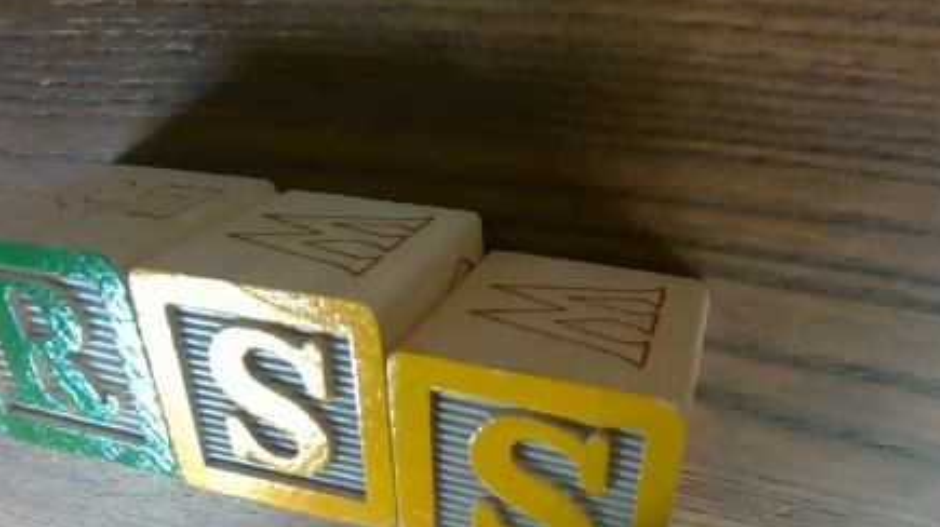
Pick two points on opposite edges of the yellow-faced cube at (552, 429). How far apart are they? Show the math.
True size ≈ 3.0 cm
Opposite edges: (393, 400), (682, 454)
Size in the image = sqrt((682 - 393)^2 + (454 - 400)^2) = 294 px
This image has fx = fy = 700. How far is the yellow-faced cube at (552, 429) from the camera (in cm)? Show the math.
Depth = focal length * true size / size in the image = 700 * 3.0 / 294 = 7.1 cm
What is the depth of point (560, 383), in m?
0.068
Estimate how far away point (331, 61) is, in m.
0.090
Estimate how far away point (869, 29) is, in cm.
7.3
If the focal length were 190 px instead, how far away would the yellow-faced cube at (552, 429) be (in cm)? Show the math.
Depth = focal length * true size / size in the image = 190 * 3.0 / 294 = 1.9 cm
